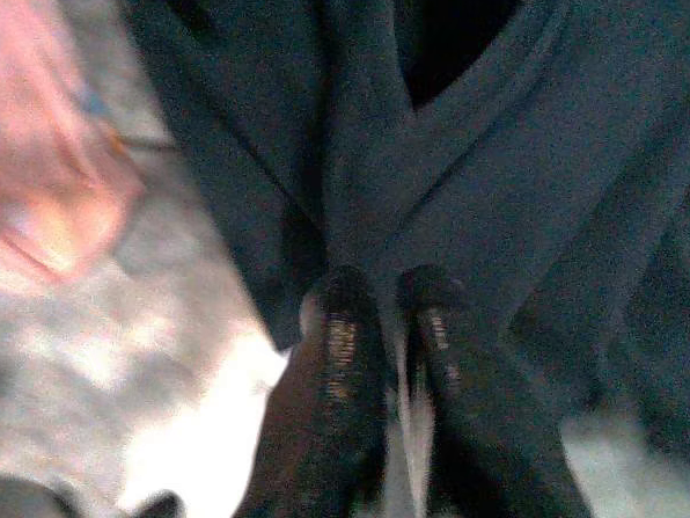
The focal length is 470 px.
(1) I need to know: is the surface at <153, 484> over 2000 millimeters from the camera?
Solution: nope
(2) How far from the camera would you say the surface at <6, 71> is in millimetres? Digits only.
Solution: 605
(3) Can you tell how far the surface at <166, 403> is from the camera in millimetres? Digits only.
Solution: 785
(4) Distance of the surface at <111, 144> from the lens in millimetres? Digits only.
Solution: 788
(5) What is the direct line distance between the surface at <6, 71> and the surface at <26, 80> in millimetres? Digits only.
Solution: 23
